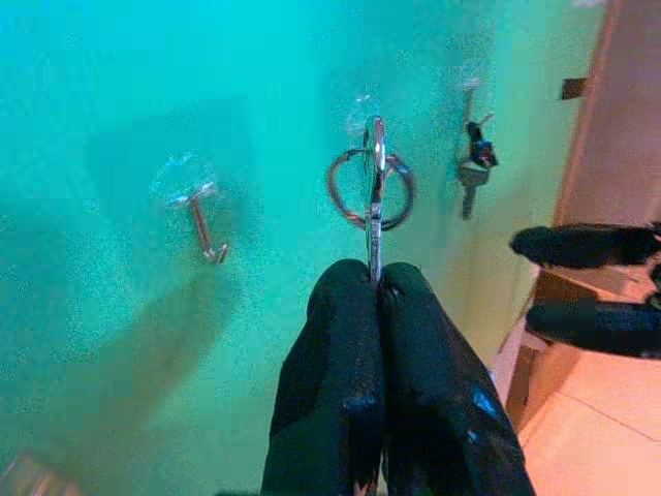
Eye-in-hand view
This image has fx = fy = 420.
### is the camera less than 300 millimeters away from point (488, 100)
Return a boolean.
true

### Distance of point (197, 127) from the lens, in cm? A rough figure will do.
Close to 12 centimeters.

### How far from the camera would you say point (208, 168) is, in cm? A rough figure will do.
Its depth is about 13 centimeters.

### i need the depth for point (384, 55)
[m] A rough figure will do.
It's about 0.18 meters away.

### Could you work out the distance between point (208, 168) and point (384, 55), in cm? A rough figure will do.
Straight line: 10 centimeters.

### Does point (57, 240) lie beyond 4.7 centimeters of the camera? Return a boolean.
true

